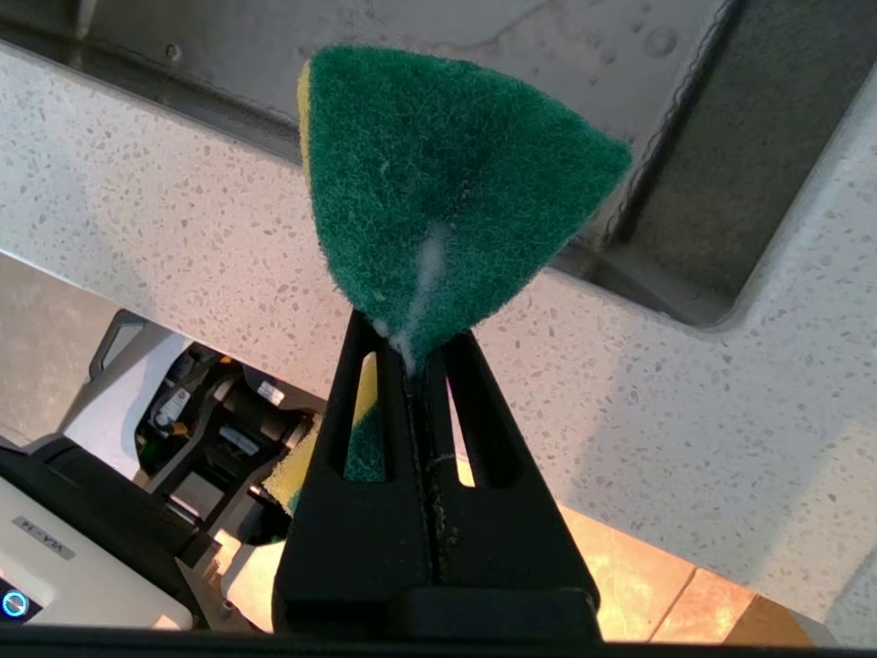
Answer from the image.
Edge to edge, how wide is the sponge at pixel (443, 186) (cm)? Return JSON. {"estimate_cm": 4.3}
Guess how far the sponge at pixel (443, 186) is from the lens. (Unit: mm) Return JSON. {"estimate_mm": 100}
